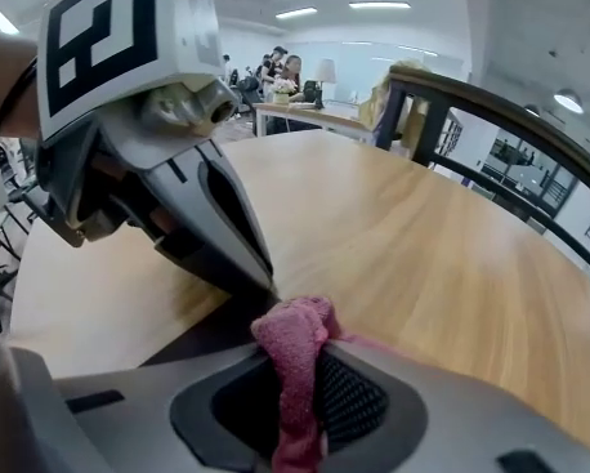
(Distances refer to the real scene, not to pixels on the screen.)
If I drew a straight line from the point at (321, 197) to the point at (215, 205), how long would it be?
7.0 inches.
If I drew a straight line from the point at (233, 165) to the point at (143, 288), how long would it be?
9.9 inches.
If I drew a straight line from the point at (472, 331) to the point at (155, 147), how long would it be?
9.6 inches.
How much further from the camera does the point at (321, 197) appear to be than the point at (143, 288)?
4.7 inches.
Which object, the point at (215, 205) or the point at (233, 165), has more distance to the camera?
The point at (233, 165).
Of the point at (472, 331) and the point at (155, 147), which lies nearer to the camera?
The point at (155, 147).
Let me know the depth of the point at (393, 240).
7.8 inches.
